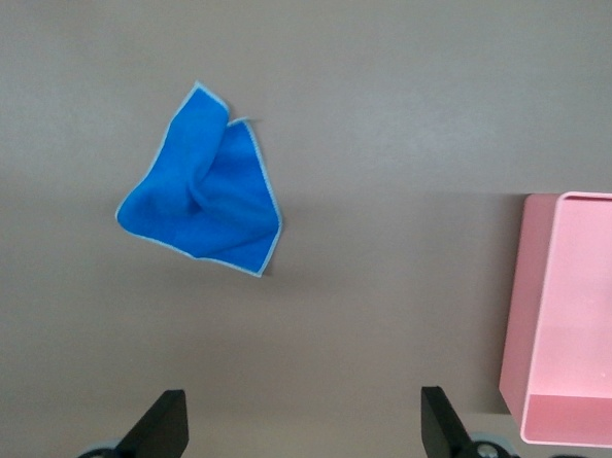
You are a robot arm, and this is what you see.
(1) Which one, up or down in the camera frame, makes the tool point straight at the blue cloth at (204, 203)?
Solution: up
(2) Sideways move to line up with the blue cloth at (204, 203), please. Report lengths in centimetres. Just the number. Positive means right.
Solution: -15.4
